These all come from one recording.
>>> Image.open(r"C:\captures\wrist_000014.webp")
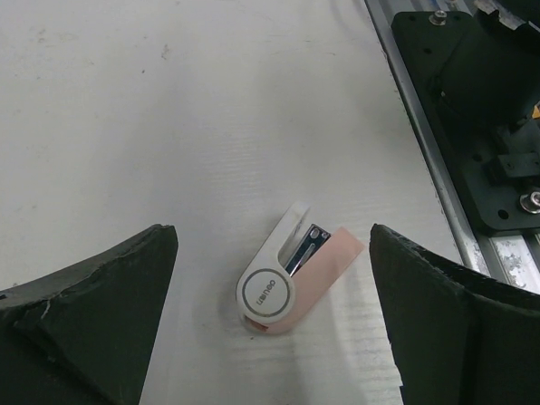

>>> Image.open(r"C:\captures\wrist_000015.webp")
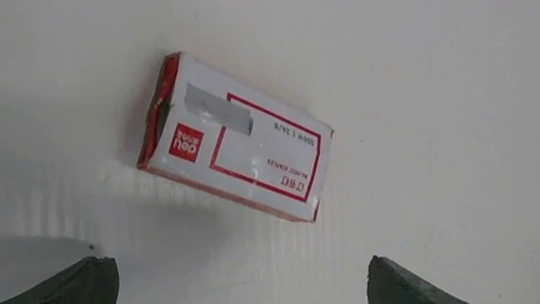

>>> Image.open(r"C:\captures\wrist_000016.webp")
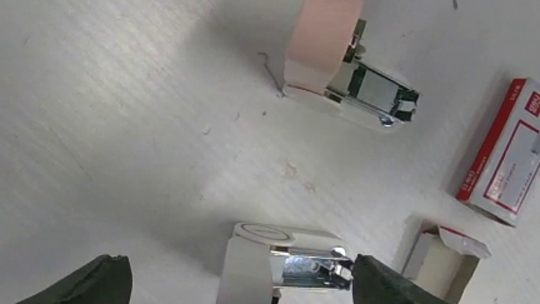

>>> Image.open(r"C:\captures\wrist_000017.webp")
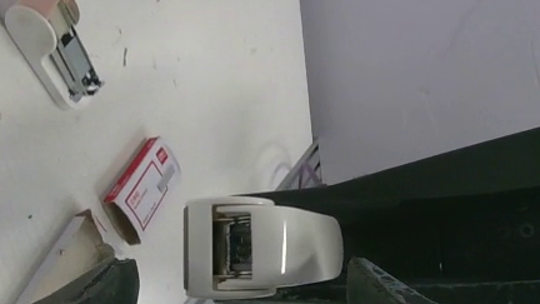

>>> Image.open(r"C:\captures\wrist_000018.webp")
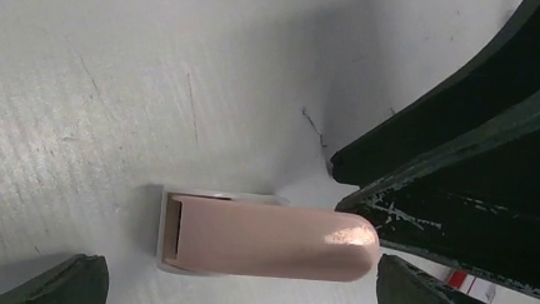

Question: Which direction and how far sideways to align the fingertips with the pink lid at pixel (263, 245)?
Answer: 7 mm to the right

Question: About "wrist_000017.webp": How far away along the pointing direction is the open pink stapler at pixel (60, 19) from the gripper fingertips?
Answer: 142 mm

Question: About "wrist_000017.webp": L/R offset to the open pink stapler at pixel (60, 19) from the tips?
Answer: 90 mm to the left

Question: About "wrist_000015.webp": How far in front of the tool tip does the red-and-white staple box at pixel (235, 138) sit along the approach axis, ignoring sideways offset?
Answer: 40 mm

